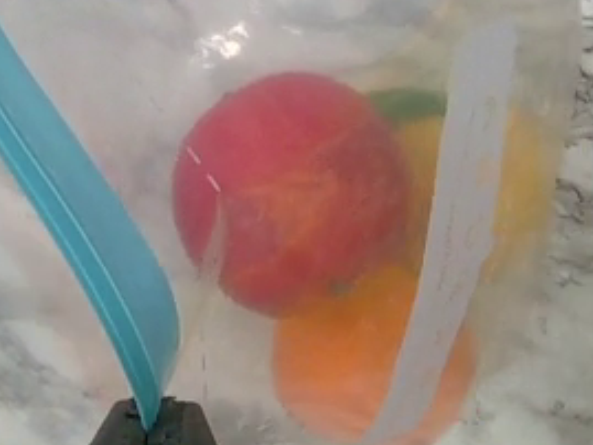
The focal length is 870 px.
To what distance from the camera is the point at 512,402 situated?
39.5 centimetres

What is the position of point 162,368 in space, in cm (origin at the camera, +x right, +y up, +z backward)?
(-2.1, -2.2, -13.0)

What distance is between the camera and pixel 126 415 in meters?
0.129

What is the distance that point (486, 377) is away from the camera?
400mm

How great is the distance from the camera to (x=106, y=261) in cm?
12.9

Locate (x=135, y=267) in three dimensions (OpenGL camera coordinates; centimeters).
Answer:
(-2.5, -0.7, -13.0)

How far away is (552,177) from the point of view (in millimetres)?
387

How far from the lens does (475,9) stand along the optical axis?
396 millimetres

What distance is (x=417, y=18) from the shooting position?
1.316 feet

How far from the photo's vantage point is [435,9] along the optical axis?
1.309ft

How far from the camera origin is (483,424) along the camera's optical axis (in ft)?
1.311

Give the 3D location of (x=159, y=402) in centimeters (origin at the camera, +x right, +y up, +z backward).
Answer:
(-2.2, -2.9, -13.6)
